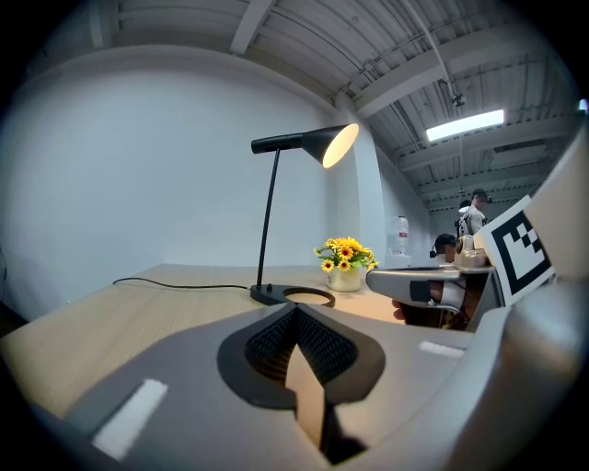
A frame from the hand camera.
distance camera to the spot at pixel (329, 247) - 0.4 meters
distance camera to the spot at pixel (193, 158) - 0.7 meters
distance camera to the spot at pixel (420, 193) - 3.4 meters
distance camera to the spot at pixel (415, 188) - 3.2 meters
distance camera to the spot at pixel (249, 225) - 0.8 meters
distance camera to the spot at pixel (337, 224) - 1.3 meters
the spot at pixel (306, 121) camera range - 1.2 meters
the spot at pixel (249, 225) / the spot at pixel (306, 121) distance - 1.2 meters
